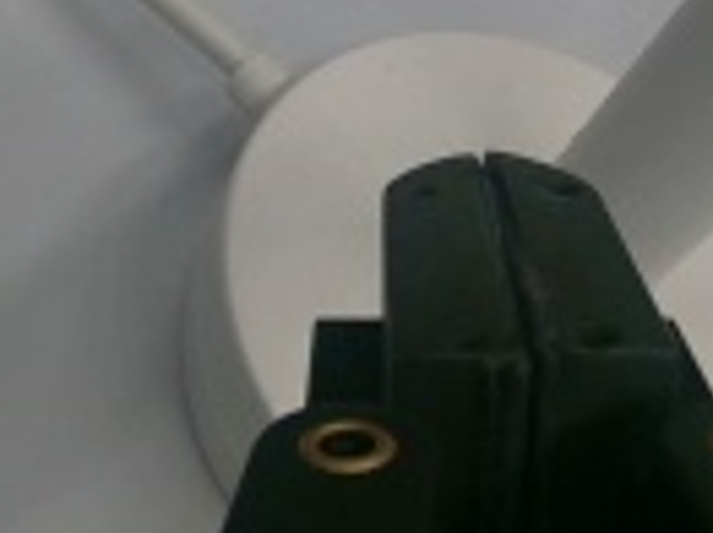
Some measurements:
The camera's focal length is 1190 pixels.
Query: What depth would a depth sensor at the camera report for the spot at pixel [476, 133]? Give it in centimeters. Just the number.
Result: 19.1
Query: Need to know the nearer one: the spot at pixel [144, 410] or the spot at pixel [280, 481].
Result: spot at pixel [280, 481]
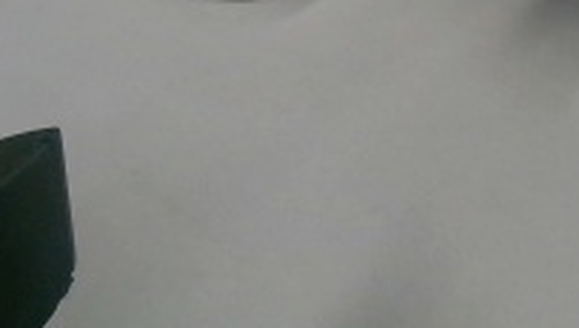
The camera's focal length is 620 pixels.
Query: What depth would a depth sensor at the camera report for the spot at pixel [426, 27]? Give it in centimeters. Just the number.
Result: 28.4
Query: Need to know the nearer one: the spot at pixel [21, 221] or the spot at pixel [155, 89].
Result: spot at pixel [21, 221]
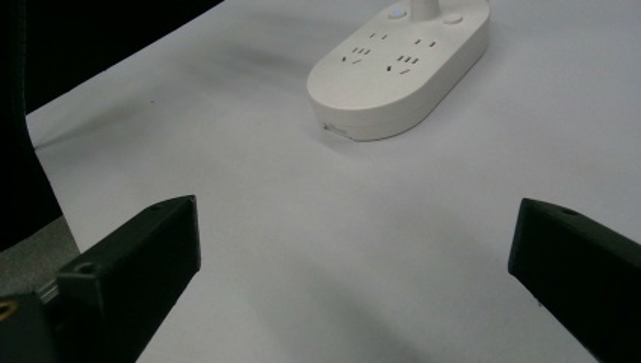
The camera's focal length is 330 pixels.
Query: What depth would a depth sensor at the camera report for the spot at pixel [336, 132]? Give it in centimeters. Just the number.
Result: 25.3
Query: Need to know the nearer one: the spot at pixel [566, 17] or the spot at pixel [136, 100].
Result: spot at pixel [566, 17]
